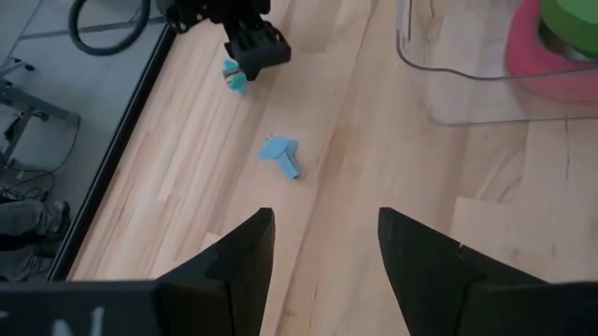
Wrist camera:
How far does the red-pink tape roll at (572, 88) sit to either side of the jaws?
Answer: right by 221 millimetres
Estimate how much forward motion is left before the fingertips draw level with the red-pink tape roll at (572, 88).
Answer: 170 millimetres
